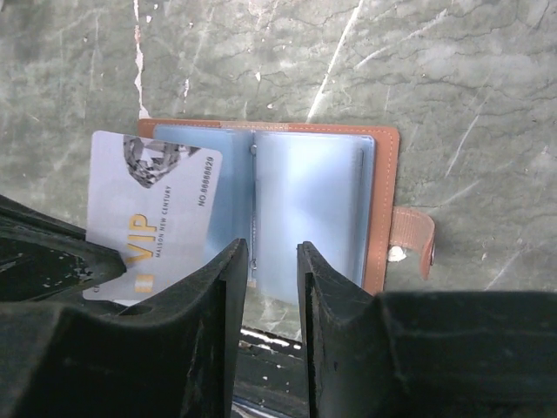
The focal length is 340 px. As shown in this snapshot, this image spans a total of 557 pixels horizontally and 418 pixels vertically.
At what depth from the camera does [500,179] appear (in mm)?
163

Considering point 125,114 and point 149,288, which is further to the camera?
point 125,114

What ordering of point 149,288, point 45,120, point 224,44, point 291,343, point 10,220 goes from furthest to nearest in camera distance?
point 45,120 → point 291,343 → point 224,44 → point 149,288 → point 10,220

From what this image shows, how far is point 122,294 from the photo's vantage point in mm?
169

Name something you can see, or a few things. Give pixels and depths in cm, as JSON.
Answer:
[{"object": "pale grey credit card", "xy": [149, 219], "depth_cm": 15.8}, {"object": "card holder", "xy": [318, 205], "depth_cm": 18.6}]

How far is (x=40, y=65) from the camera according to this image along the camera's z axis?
24.5 centimetres

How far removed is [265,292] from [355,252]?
6.6 cm

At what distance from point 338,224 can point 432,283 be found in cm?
6.0

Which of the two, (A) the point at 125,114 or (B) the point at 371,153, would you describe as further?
(A) the point at 125,114

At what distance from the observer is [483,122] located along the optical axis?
0.525 feet

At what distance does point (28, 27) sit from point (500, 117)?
30.7cm

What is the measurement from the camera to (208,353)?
0.075 metres

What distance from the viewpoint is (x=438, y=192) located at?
0.570 feet

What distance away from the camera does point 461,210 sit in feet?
0.564

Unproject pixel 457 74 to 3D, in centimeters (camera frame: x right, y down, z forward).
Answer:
(8.1, -6.2, 15.9)

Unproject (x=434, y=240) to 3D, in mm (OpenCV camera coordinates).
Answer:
(79, 18, 180)

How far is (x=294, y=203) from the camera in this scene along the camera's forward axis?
0.622ft

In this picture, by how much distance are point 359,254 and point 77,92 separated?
0.731 feet
